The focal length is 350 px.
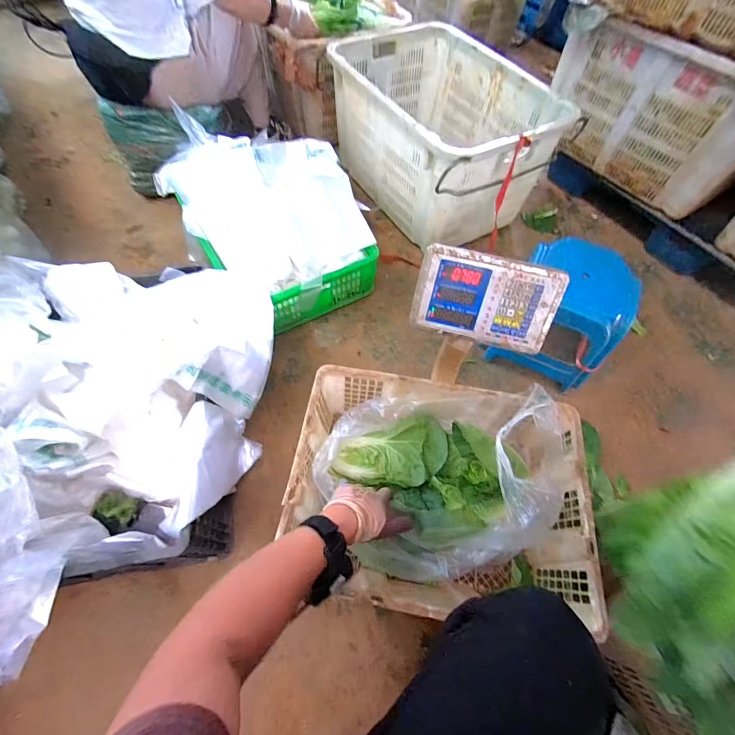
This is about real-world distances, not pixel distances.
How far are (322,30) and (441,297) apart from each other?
1109 millimetres

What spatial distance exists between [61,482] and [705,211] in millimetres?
1860

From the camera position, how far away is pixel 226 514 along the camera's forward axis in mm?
725

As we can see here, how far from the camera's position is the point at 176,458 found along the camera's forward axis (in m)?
0.61

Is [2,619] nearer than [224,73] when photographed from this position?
Yes

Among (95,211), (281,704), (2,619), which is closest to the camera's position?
(2,619)

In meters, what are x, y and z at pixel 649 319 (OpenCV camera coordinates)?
(0.847, -0.143, 1.066)

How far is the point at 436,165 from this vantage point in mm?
900

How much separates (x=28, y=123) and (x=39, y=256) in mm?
822

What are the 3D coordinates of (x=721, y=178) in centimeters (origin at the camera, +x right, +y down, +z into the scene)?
(94.8, -50.5, 96.2)

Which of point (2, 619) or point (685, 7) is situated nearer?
point (2, 619)

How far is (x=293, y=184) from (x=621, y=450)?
1.13 metres

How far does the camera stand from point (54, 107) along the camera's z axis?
4.661ft

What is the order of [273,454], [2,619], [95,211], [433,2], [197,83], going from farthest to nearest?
[433,2], [95,211], [197,83], [273,454], [2,619]

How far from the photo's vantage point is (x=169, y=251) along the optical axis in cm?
111.4

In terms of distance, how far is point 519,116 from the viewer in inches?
43.36

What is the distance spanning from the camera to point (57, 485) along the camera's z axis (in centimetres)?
59.7

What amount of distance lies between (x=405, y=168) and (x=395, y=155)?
0.06m

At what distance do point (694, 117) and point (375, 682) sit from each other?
146.6 centimetres

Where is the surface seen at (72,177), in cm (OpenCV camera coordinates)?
(-108.0, -69.1, 129.4)

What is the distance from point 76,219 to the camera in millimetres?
1201

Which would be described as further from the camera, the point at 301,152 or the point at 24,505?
the point at 301,152

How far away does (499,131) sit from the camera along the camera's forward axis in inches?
46.83
